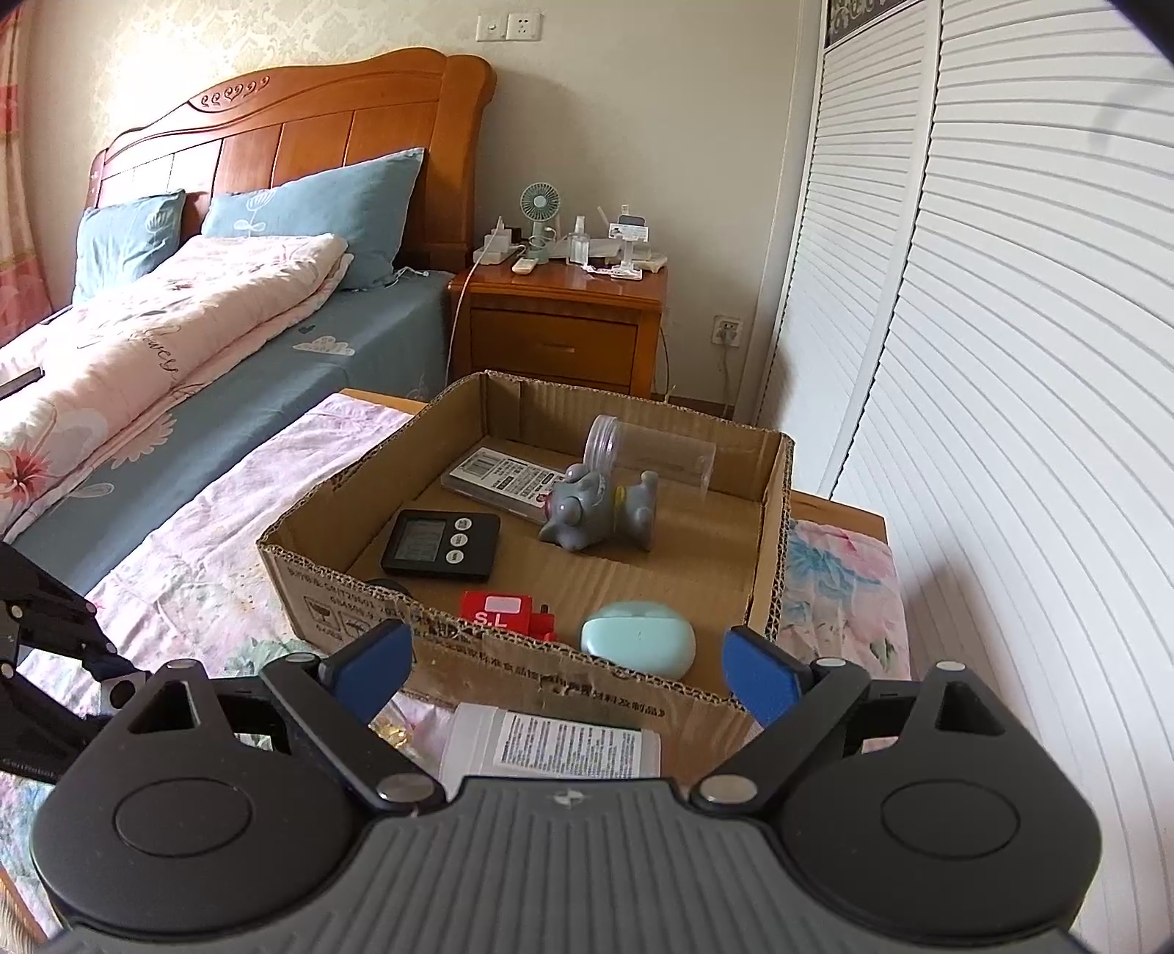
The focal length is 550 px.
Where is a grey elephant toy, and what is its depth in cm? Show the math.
Position in the image: (588, 508)
Endpoints: (545, 503), (654, 516)
Size in pixels = √((654 - 545)² + (516 - 503)²) = 110 px
True size ≈ 7.1 cm
Depth = focal length × true size / size in pixels = 550 × 7.1 / 110 = 35.5 cm
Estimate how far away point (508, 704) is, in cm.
24.1
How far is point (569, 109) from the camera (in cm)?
116.2
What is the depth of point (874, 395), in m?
0.66
